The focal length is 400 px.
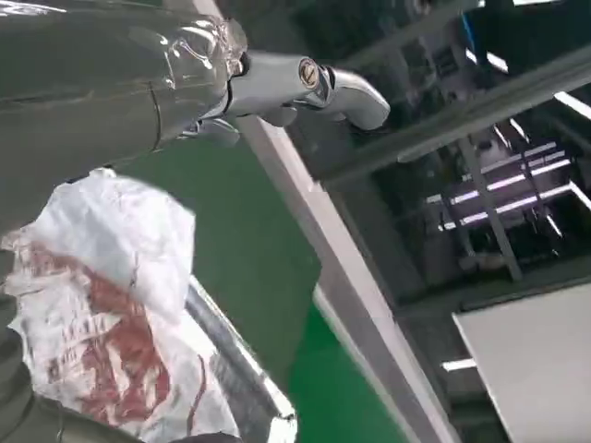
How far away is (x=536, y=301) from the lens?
2688 mm

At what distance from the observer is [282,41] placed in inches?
101.38

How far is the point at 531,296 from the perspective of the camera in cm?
269.0

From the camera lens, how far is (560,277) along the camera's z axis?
2607 millimetres

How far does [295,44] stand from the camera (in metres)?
2.562

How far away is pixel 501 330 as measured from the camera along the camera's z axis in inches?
111.97

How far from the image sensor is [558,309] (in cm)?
265.6

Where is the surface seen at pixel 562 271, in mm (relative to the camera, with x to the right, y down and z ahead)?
(1750, 331, 2606)

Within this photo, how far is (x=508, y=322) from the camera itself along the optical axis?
280.8 cm

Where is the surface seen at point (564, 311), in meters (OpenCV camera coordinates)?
(1.793, 0.602, 2.647)

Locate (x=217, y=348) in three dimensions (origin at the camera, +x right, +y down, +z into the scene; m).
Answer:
(-0.073, 0.119, 0.367)

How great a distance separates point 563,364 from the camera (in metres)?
2.774
